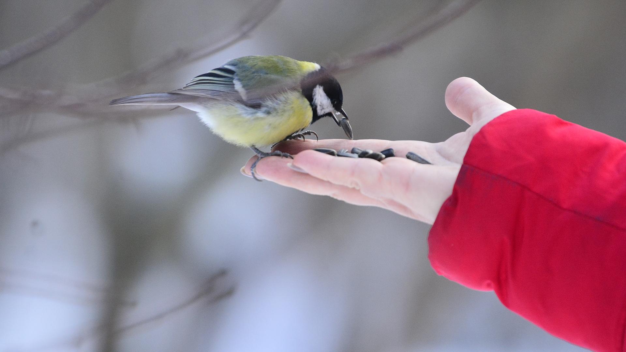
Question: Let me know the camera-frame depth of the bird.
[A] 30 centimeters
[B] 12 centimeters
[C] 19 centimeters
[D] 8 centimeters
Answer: [A] 30 centimeters

